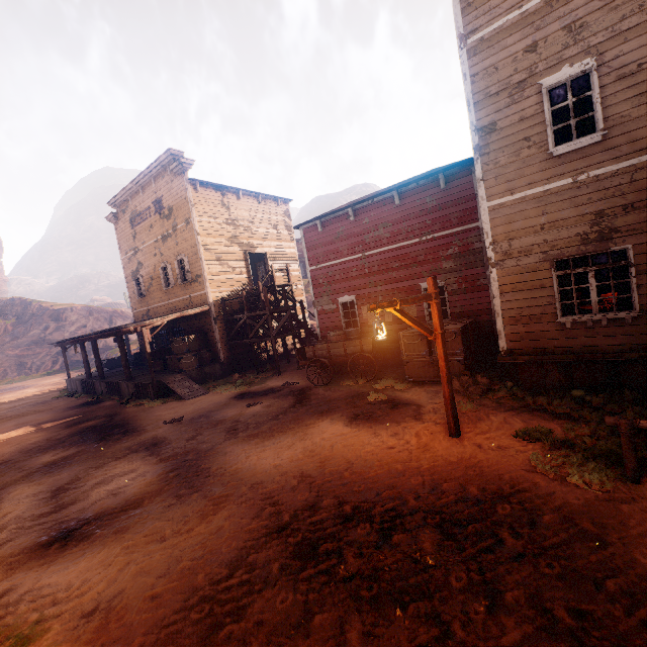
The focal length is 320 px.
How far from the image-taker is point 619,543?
144 inches

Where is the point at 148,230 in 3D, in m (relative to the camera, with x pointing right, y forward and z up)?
(-11.34, 20.92, 5.98)

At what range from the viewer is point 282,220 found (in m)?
23.2

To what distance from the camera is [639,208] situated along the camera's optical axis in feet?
22.0

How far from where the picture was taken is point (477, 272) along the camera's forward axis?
11391 millimetres

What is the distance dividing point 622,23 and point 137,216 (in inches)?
929

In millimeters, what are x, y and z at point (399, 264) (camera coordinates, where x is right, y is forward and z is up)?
(3086, 13078, 2391)

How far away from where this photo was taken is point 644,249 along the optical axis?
6.76 metres

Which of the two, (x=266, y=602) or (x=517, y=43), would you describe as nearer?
(x=266, y=602)

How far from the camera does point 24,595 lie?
4430mm

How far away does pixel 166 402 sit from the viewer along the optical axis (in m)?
14.7

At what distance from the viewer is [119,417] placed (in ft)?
44.5

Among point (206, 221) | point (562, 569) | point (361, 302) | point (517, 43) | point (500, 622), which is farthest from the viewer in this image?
point (206, 221)

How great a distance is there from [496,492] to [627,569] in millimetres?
1614

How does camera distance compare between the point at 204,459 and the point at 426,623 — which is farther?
the point at 204,459

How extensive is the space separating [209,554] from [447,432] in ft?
16.7

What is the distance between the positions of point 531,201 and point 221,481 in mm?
9484

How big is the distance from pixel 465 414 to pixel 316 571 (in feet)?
17.3

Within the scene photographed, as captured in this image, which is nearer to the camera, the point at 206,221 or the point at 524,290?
the point at 524,290

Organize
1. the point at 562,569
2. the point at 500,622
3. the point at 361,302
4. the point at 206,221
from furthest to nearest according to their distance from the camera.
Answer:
the point at 206,221 > the point at 361,302 > the point at 562,569 > the point at 500,622

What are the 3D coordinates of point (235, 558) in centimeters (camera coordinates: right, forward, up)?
(-122, 446, -324)

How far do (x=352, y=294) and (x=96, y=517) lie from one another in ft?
37.2

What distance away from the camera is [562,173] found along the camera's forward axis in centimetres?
736
